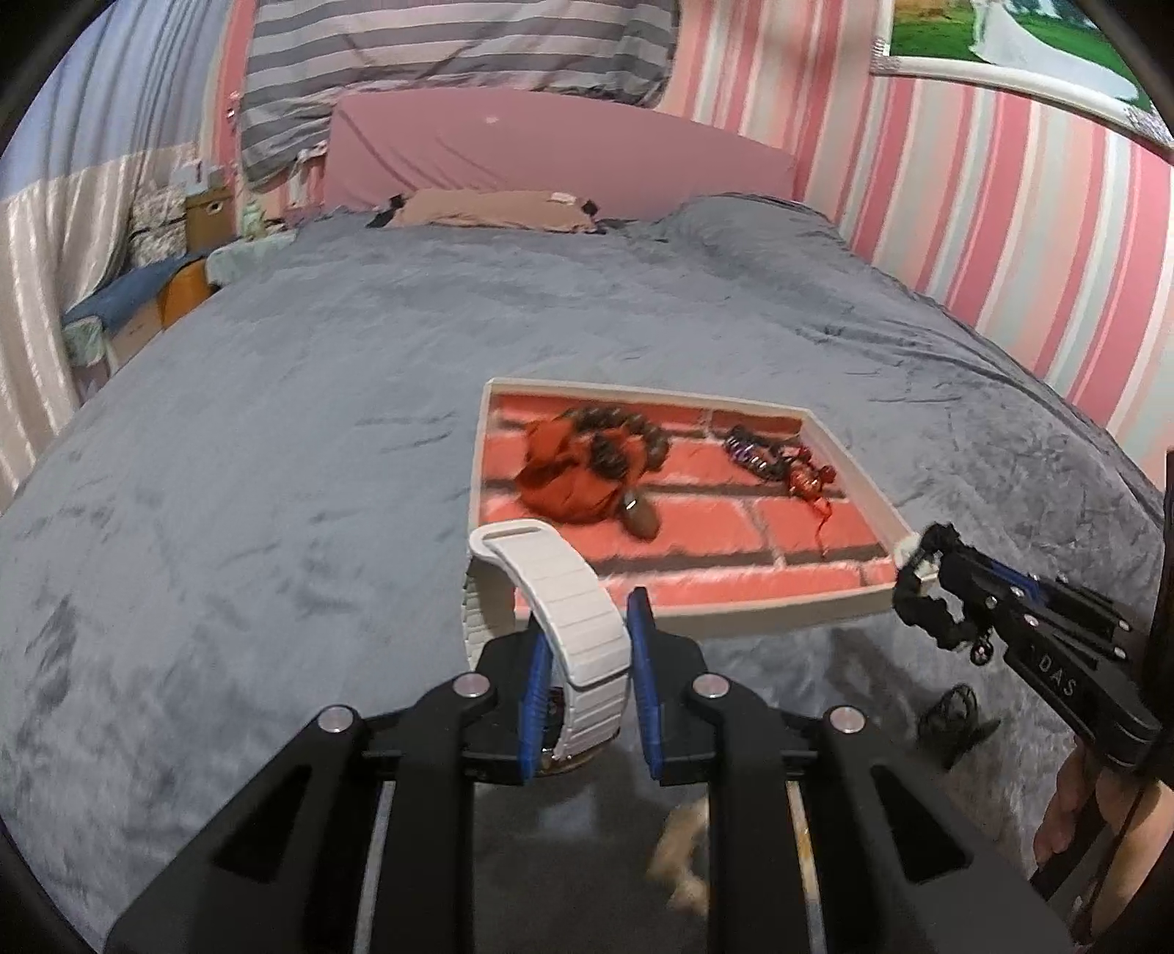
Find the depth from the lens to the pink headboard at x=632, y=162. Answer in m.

about 1.474 meters

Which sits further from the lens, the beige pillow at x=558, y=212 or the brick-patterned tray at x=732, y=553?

the beige pillow

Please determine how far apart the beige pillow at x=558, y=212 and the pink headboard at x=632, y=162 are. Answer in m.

about 0.429 meters

